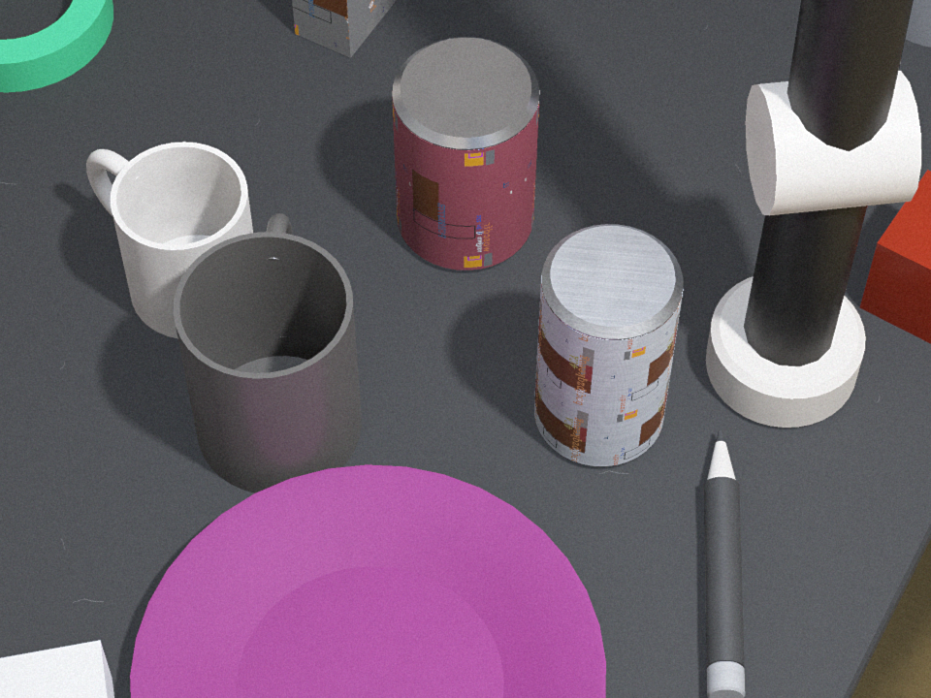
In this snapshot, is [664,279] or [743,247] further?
[743,247]

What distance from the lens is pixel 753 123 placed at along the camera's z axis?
0.962 meters

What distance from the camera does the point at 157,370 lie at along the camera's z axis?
43.45 inches

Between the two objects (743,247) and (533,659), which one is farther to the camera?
(743,247)

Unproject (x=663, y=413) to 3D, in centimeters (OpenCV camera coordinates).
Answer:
(9.9, 3.2, 106.7)

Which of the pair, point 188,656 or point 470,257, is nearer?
point 188,656

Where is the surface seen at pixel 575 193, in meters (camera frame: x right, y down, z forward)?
(0.060, -0.085, 1.170)

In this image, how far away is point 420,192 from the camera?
3.582 feet

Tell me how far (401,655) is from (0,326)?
0.942ft

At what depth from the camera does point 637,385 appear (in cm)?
101.0

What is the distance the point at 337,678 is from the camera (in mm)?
1002

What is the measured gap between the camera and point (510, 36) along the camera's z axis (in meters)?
1.234

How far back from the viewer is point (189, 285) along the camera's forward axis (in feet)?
3.316

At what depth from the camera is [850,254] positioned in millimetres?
1000

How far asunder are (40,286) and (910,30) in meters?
0.513

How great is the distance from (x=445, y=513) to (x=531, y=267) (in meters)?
0.167

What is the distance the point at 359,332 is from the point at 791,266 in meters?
0.242
